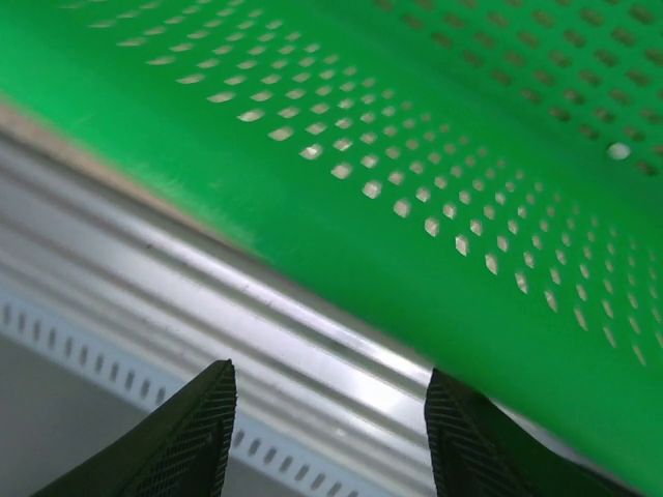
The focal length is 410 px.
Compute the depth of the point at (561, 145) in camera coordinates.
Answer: 14 centimetres
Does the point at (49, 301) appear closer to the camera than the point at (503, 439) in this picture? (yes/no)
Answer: no
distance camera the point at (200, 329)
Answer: 22 centimetres
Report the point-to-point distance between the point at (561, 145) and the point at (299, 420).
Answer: 19 centimetres
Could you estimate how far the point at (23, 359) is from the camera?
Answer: 28 centimetres
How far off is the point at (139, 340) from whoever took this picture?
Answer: 24 centimetres
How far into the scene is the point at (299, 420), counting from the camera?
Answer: 23 centimetres
